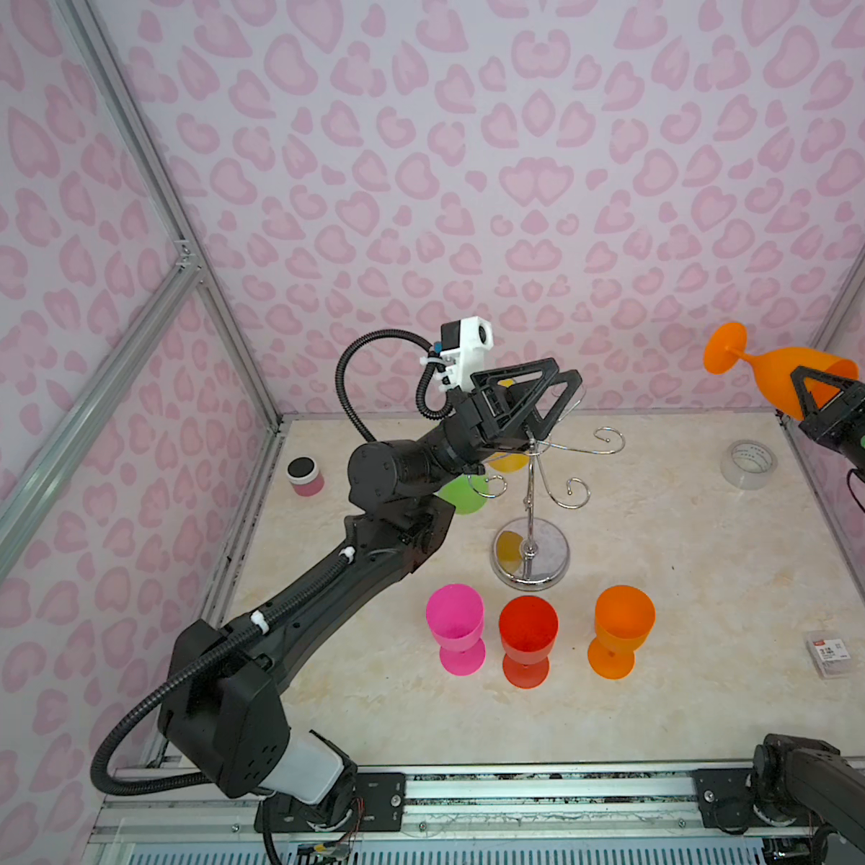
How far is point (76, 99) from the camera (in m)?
0.715
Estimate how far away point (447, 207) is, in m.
0.916
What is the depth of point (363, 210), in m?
0.915
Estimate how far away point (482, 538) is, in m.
1.021
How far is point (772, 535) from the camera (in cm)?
103.2
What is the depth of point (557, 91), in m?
0.792
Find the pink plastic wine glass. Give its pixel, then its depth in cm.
(455, 615), 79.3 cm
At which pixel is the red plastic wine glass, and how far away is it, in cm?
(528, 625), 75.2 cm
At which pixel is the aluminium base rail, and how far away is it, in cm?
(655, 816), 73.9 cm
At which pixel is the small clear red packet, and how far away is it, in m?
(832, 657), 0.853 m
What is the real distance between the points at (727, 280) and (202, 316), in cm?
98.4
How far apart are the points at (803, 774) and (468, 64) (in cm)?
101.4
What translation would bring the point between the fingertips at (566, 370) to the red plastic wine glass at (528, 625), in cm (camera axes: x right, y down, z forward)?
-2.4, 31.4, 24.3
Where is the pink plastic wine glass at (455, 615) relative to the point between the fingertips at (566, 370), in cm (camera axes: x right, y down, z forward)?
-12.9, 31.2, 28.5
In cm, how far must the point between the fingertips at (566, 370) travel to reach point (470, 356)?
10.3
